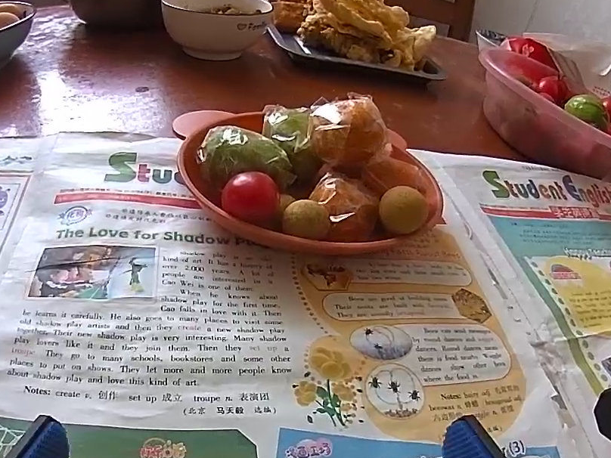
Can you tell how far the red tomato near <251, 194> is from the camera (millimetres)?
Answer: approximately 212 millimetres
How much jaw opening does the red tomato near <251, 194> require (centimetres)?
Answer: approximately 2.7 centimetres
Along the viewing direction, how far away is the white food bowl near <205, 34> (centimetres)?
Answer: approximately 38.3 centimetres
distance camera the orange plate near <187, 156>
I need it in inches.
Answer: approximately 9.7 inches
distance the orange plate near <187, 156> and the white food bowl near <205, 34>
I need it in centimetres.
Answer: approximately 21.5 centimetres
